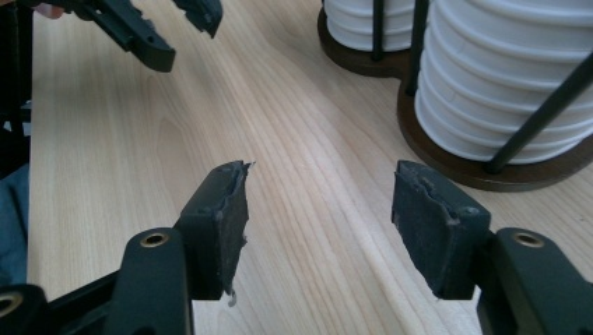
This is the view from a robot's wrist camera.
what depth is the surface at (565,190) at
About 154 mm
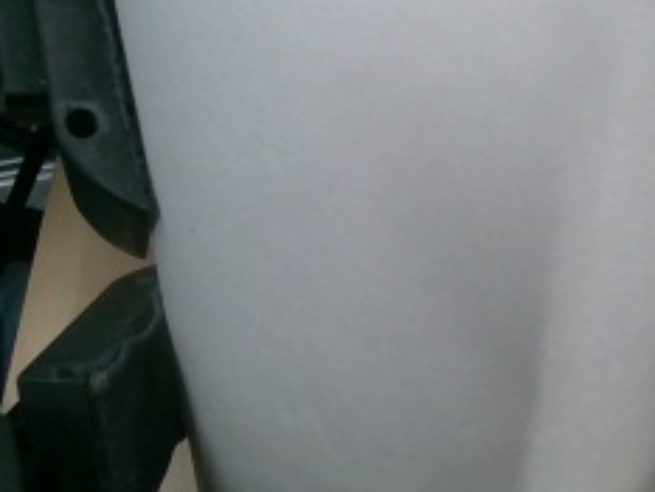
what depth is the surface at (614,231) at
About 58 mm
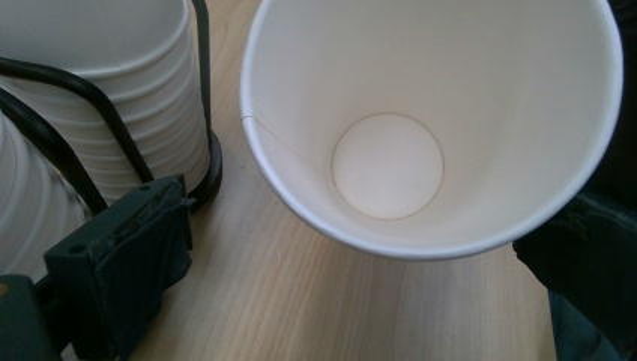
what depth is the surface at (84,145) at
About 158 mm
